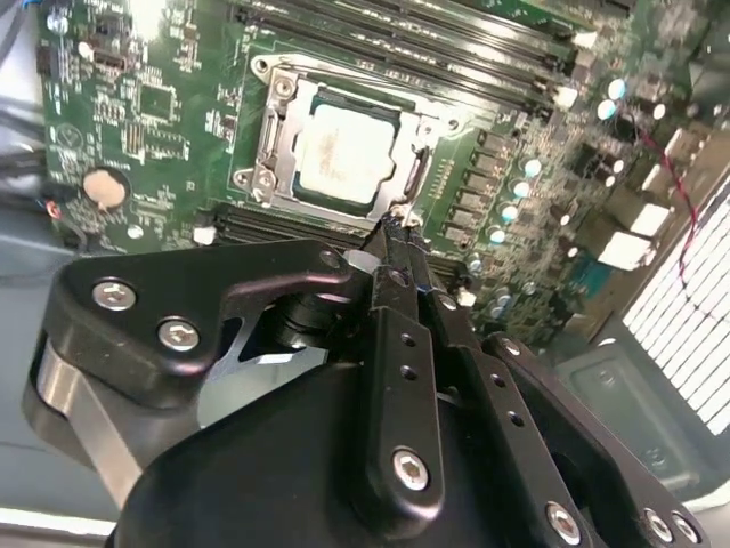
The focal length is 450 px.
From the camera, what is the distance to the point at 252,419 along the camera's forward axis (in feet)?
0.218

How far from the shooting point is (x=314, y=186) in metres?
0.227

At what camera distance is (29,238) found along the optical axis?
243 millimetres

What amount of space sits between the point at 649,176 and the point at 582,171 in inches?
1.25

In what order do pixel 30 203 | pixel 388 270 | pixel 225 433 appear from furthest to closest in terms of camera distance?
pixel 30 203, pixel 388 270, pixel 225 433

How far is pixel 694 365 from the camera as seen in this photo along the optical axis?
0.640 feet

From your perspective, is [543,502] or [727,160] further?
[727,160]

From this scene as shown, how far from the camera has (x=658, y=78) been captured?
211 mm

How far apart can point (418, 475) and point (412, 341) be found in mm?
34

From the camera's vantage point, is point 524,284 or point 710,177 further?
point 524,284

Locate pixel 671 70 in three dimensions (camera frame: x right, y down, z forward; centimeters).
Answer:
(14.4, -9.4, 20.9)

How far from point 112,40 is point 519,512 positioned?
0.231 meters

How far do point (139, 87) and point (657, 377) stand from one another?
27.7cm

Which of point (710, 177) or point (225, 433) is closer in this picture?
point (225, 433)

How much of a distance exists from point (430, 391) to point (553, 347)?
235 millimetres

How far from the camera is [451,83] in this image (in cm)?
20.9

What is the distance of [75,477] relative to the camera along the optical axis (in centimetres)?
14.3

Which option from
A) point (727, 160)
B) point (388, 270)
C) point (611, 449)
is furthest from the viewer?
point (727, 160)

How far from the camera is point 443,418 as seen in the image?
85mm

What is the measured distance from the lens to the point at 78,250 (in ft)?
0.803

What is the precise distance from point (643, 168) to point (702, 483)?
143 millimetres

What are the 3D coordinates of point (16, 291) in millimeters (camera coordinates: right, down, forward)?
(-164, 9, 211)

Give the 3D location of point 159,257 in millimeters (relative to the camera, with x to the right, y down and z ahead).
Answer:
(-37, -3, 82)
